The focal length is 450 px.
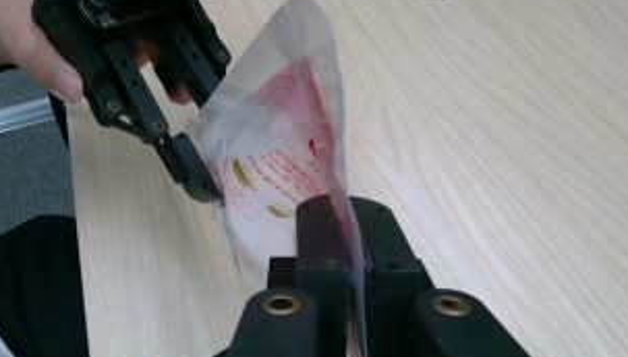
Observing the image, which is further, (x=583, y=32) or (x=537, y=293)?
(x=583, y=32)

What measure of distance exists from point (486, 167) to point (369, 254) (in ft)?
0.943

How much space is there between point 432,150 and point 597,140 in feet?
0.427

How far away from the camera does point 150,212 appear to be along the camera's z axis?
32.4cm

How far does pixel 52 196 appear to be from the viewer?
1.076 meters

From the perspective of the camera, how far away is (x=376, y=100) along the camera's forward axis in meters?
0.389

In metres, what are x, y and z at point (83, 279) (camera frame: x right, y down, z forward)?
(-0.154, 0.068, 0.293)

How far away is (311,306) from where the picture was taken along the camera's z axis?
0.228ft

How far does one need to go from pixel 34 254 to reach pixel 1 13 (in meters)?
0.242

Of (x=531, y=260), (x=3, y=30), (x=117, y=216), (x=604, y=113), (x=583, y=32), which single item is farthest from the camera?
(x=583, y=32)

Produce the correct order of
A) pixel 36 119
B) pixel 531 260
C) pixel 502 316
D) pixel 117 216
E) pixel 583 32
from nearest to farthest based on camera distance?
1. pixel 502 316
2. pixel 531 260
3. pixel 117 216
4. pixel 583 32
5. pixel 36 119

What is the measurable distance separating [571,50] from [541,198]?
177mm

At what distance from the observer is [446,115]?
0.377 m

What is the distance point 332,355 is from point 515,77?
385 millimetres

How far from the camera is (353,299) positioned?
84mm

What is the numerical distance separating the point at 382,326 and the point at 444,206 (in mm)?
259

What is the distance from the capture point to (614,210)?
319 millimetres

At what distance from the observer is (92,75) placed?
0.672ft

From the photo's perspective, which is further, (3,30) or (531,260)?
(531,260)

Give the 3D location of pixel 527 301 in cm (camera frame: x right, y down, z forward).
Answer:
(13.3, 7.7, 28.0)

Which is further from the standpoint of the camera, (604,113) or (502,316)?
(604,113)

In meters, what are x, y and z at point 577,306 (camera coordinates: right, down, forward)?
(0.163, 0.079, 0.278)

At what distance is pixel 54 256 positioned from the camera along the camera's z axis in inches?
15.25
